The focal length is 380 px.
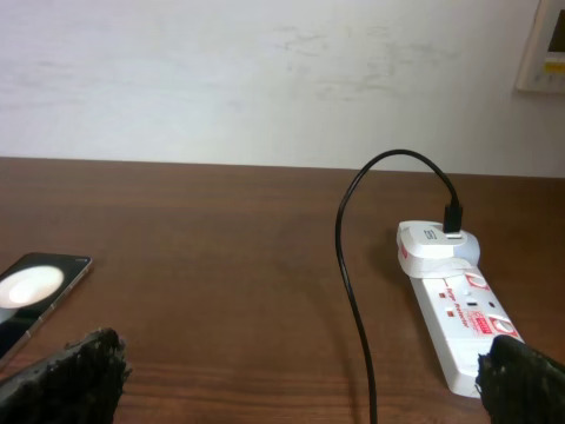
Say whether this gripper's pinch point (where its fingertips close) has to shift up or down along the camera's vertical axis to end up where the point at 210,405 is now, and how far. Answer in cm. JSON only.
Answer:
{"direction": "down", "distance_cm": 10.0}

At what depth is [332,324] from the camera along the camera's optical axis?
332mm

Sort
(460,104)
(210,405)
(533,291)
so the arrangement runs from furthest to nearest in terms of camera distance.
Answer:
1. (460,104)
2. (533,291)
3. (210,405)

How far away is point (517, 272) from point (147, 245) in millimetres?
405

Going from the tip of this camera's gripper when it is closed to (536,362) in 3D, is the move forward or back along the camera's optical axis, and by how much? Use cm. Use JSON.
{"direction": "back", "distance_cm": 2.1}

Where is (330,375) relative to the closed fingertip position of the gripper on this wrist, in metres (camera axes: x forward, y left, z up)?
(0.193, -0.030, -0.089)

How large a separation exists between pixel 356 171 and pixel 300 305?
12.73 inches

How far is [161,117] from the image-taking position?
0.60 metres

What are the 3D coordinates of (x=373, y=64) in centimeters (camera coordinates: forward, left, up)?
(54.9, -13.4, 21.6)

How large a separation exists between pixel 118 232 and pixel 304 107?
0.32 meters

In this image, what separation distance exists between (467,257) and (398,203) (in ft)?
0.65

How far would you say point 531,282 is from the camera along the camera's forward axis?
382 millimetres

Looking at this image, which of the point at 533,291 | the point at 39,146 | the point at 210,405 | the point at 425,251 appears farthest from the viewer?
the point at 39,146

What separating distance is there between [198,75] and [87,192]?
22.7 centimetres

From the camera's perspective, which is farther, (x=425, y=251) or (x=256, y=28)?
(x=256, y=28)

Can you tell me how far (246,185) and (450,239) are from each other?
1.021ft

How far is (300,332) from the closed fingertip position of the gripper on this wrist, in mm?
239

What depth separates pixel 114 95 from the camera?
587 mm

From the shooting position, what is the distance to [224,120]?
0.60 metres

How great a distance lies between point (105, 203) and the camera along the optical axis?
514 mm

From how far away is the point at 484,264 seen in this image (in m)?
0.41

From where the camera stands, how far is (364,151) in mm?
614

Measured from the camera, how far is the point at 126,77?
22.56 inches

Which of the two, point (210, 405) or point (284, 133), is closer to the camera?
point (210, 405)

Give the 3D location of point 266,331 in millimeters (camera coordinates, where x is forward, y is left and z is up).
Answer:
(325, 13, -101)

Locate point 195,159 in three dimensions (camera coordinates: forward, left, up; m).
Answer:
(0.632, 0.139, 0.085)

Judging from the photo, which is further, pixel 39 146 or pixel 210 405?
pixel 39 146
